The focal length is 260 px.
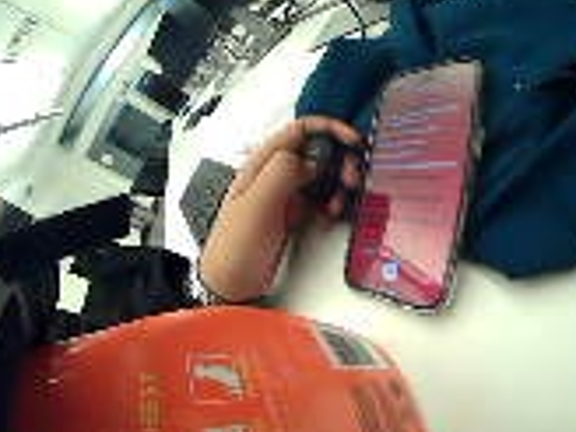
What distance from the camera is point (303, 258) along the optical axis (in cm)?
23.1

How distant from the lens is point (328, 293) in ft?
0.633

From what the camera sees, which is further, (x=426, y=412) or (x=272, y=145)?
(x=272, y=145)

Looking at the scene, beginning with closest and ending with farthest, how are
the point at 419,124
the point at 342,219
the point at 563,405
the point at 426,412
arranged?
the point at 563,405, the point at 426,412, the point at 419,124, the point at 342,219

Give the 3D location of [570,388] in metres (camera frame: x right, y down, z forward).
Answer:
(0.120, 0.070, 0.054)

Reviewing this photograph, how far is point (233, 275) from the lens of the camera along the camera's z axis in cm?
21.0

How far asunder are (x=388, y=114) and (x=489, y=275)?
12.8 cm

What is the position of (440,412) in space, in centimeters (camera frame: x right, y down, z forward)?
(7.5, 10.1, 9.6)

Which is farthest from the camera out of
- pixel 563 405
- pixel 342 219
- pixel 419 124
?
pixel 342 219

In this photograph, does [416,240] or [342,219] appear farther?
[342,219]

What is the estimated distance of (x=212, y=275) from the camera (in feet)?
0.708

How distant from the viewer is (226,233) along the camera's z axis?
21.4cm

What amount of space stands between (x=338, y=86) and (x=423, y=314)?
0.649 ft

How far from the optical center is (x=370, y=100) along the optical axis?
0.217 metres

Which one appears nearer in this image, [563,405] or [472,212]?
[563,405]

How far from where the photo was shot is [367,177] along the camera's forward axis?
0.589 ft

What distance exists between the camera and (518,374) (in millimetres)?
77

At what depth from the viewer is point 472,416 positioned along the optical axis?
8.3 centimetres

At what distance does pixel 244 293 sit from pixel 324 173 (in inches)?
4.55

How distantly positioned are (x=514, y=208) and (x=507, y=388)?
0.091 m

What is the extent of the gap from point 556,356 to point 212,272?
23.5 centimetres

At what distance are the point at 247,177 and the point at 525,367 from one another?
0.741 ft

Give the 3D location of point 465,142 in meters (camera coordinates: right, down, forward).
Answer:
(0.092, -0.045, 0.123)
